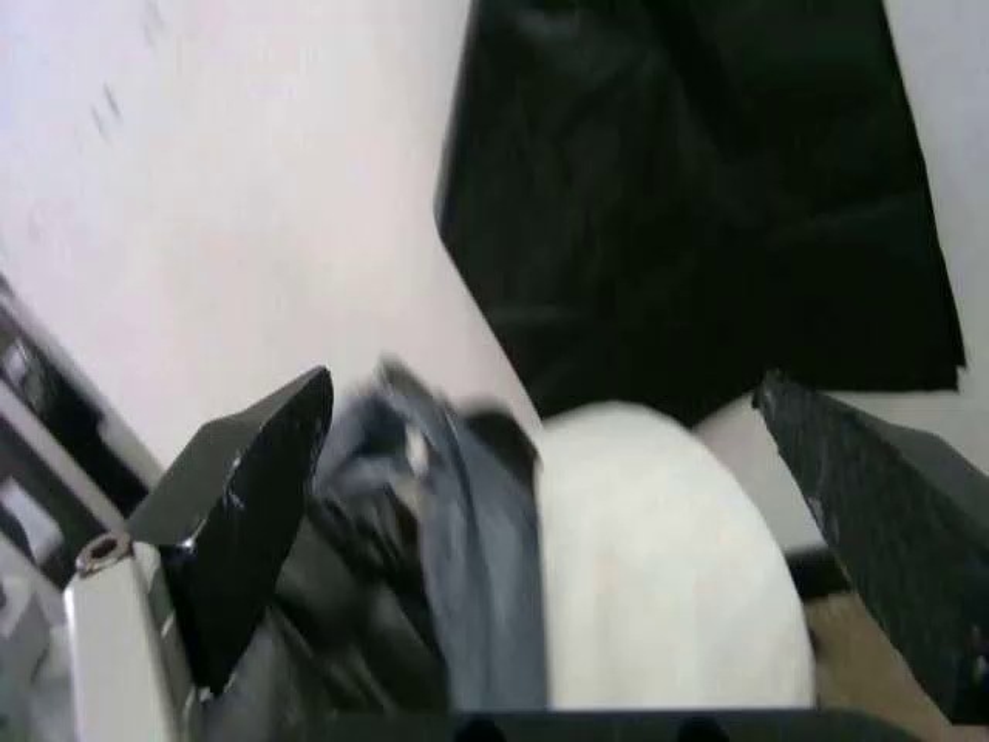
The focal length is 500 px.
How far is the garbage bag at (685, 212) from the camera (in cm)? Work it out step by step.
Actual size ≈ 31.8 cm
Edge pixels: (438, 212), (931, 212)
Size in pixels = 931 − 438 = 493 px
Depth = focal length × actual size / size in pixels = 500 × 31.8 / 493 = 32.3 cm
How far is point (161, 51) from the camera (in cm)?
45.2
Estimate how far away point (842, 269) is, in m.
0.331
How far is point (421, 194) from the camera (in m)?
0.444
